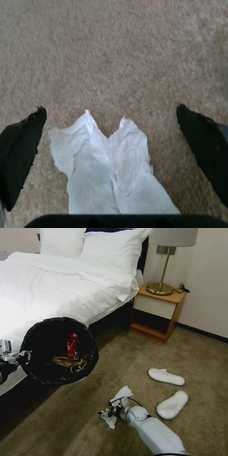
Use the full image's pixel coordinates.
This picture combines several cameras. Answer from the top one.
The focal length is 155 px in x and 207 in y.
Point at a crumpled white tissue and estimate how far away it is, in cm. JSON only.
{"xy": [108, 168], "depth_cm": 11.8}
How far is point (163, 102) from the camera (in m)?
0.126
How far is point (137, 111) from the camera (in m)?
0.131
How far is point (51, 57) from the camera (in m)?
0.171
